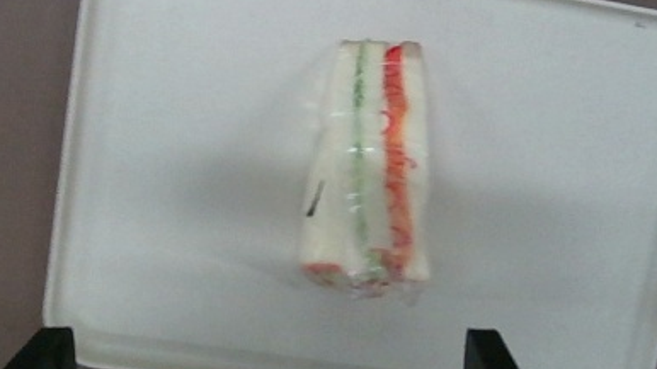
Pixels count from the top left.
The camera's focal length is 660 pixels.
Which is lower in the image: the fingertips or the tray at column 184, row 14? The fingertips are lower in the image.
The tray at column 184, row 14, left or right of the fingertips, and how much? That's 66 mm left.
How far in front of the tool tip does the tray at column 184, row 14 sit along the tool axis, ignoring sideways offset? The tray at column 184, row 14: 228 mm.
